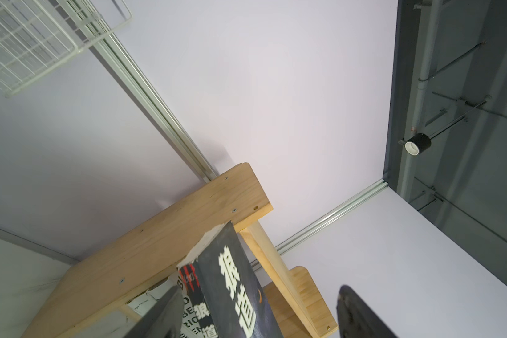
From the hand's current position, the black book located at (242, 334) is to the left.
The forward distance from the fingertips along the gripper's axis to the black book located at (242, 334) is 5.9 centimetres.
The vertical component of the black book located at (242, 334)'s offset from the gripper axis, in the wrist image, is 13.3 centimetres down.
